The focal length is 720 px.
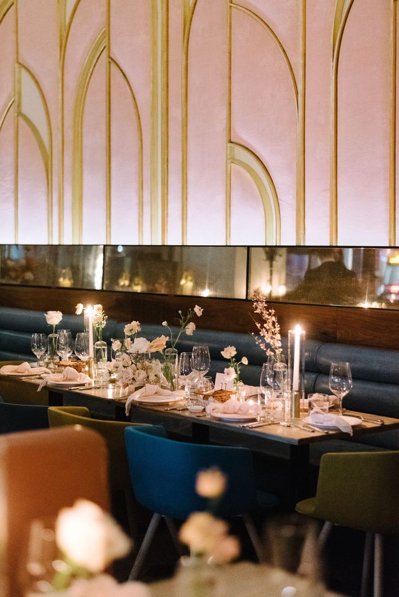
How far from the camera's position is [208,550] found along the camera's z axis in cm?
97

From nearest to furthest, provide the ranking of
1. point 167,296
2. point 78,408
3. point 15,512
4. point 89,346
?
point 15,512 < point 78,408 < point 89,346 < point 167,296

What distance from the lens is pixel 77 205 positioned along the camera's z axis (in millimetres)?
6727

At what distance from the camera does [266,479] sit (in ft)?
12.4

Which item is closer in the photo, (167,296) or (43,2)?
(167,296)

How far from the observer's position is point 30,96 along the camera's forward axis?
7.13 m

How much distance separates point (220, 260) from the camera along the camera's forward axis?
17.6ft

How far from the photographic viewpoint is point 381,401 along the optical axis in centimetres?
397

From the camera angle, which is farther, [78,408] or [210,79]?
[210,79]

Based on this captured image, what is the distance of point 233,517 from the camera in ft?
11.7

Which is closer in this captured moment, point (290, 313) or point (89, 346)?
point (89, 346)

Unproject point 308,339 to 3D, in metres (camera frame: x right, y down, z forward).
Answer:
(0.70, 0.26, 4.66)

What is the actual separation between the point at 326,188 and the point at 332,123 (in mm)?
424

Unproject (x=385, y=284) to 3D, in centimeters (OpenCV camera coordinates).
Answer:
(112, -8, 438)

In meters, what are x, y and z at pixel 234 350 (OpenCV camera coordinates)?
(0.17, 0.25, 3.48)

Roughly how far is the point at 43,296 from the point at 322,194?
10.2 ft

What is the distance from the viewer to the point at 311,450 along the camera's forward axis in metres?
4.03

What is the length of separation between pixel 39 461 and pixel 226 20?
452 centimetres

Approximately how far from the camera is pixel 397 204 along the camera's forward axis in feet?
14.5

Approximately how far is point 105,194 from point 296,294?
2354mm

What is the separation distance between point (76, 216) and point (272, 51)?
8.30ft

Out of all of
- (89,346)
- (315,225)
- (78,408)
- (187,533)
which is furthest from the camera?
(315,225)

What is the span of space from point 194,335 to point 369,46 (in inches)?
86.7
